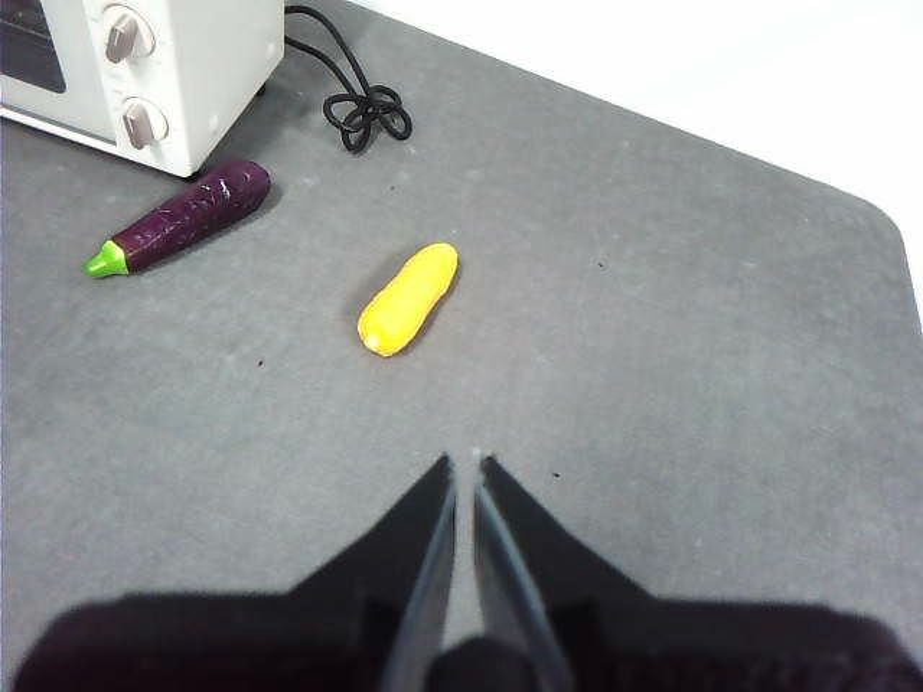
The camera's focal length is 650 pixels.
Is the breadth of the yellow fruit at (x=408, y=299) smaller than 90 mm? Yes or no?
yes
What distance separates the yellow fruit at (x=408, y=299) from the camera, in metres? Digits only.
0.521
